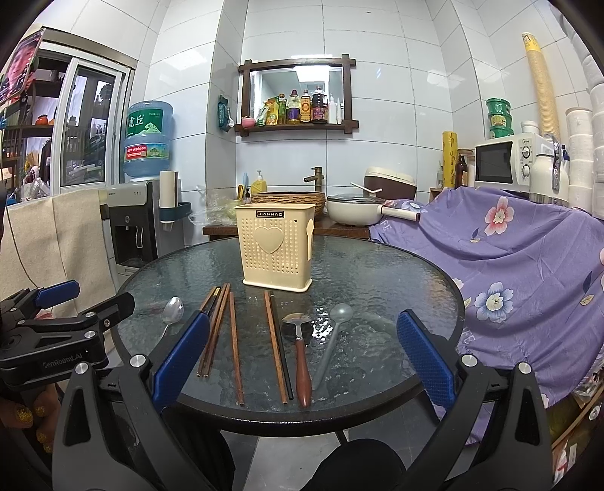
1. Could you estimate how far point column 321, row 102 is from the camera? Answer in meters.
1.188 meters, roughly.
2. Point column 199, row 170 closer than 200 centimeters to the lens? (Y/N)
Y
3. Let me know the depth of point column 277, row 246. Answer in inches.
I'd estimate 16.3 inches.
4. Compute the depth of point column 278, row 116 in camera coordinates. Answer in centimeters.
126.3 centimeters.
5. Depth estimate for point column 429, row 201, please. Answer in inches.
Looks like 53.7 inches.
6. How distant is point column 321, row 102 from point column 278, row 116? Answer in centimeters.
Roughly 27.3 centimeters in a straight line.
